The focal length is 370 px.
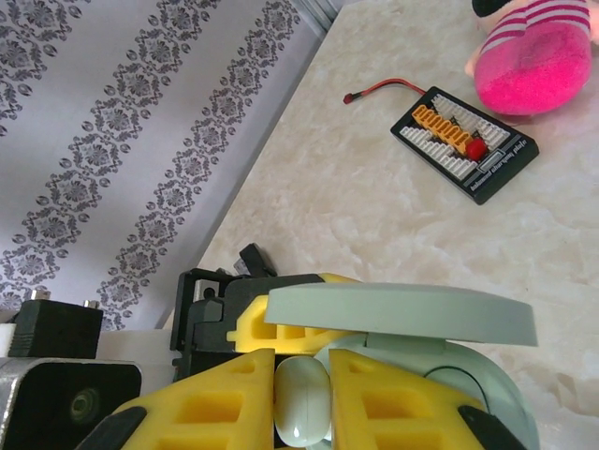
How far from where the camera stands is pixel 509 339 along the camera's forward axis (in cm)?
6.5

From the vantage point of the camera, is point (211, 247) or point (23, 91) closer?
point (23, 91)

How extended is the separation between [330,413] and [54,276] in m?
0.579

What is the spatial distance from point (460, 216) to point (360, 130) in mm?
196

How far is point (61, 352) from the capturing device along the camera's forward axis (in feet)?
0.351

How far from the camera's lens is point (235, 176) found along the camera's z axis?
672 millimetres

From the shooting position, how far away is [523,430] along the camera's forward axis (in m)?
0.078

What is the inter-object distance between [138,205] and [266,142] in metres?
0.231

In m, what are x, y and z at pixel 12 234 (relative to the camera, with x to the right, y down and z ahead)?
(-0.387, 0.008, 0.490)

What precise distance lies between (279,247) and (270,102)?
1.040ft

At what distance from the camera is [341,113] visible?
0.526 m

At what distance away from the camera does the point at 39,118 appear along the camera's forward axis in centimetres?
47.7

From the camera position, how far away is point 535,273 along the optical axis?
28.1cm

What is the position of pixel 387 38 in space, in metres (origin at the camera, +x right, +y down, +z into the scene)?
(0.126, -0.274, 0.527)

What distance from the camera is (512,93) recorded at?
0.306 meters

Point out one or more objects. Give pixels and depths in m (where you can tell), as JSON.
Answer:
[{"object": "lid", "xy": [402, 314], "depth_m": 0.067}, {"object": "thin red wire", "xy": [387, 82]}]

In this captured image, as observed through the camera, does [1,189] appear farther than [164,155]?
No

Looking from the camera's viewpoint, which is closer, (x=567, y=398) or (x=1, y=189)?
(x=567, y=398)
